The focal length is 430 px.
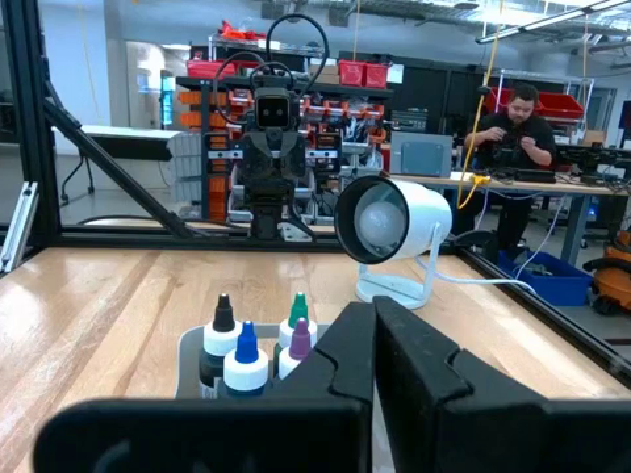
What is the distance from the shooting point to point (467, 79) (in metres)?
4.187

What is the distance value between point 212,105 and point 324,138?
749 millimetres

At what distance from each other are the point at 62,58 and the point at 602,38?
18.679 ft

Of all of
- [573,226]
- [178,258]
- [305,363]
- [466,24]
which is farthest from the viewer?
[466,24]

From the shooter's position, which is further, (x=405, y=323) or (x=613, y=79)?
(x=613, y=79)

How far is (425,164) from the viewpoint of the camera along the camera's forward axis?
229.8 cm

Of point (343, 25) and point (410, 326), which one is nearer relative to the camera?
point (410, 326)

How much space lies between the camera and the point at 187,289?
58.5 centimetres

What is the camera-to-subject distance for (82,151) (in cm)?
67.6

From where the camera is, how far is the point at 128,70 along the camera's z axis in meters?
4.403

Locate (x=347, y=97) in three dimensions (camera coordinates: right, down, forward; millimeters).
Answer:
(171, -730, 2249)

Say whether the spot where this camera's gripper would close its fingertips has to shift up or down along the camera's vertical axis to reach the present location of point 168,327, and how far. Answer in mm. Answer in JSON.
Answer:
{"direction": "down", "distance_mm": 84}

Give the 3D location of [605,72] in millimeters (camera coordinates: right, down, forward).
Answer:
(3235, -1827, 4623)

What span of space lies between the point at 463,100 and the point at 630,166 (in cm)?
159.5

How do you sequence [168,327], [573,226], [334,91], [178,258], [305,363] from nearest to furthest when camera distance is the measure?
[305,363]
[168,327]
[178,258]
[334,91]
[573,226]

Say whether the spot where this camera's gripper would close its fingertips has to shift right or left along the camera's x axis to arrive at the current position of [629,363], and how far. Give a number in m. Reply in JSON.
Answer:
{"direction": "right", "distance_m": 0.317}

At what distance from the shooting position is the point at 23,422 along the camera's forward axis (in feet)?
1.102

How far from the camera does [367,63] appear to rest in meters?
2.224

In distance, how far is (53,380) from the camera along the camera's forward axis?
0.387 meters

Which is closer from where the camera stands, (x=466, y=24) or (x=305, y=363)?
(x=305, y=363)

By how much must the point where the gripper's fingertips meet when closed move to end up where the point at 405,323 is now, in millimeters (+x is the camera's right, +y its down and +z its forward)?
(4, -1, -22)

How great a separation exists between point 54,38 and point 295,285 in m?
4.884

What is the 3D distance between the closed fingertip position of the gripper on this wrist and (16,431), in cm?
34.9

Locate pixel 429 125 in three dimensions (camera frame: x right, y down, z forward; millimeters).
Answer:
(1114, -1086, 4143)

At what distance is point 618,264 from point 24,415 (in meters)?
2.905

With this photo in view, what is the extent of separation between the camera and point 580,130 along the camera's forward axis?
385.8 centimetres

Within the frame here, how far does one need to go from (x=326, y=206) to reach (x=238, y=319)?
1887mm
